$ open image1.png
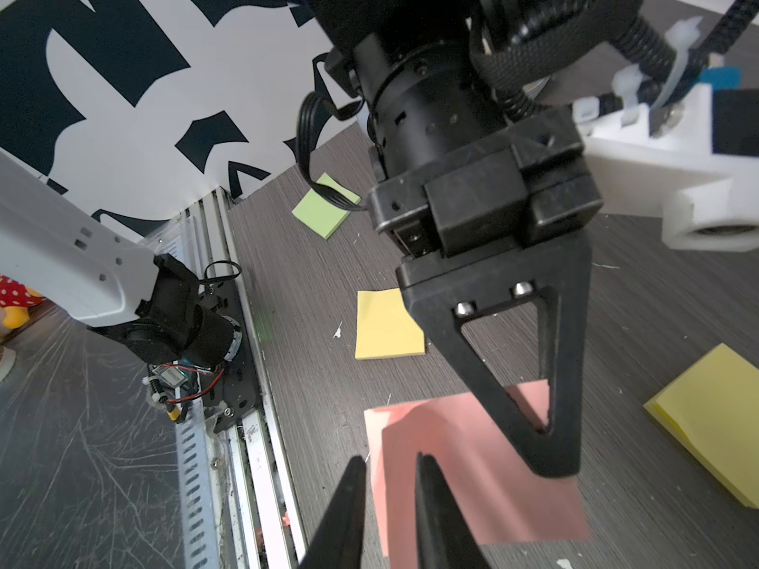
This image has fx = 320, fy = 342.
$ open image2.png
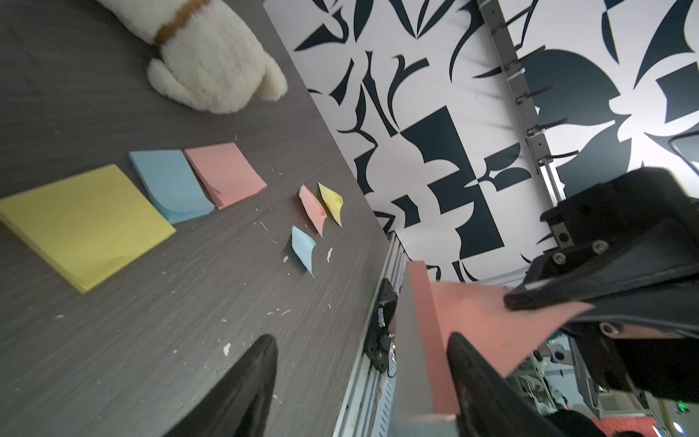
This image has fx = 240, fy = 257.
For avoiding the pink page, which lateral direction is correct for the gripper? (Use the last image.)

right

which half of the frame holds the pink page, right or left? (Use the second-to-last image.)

right

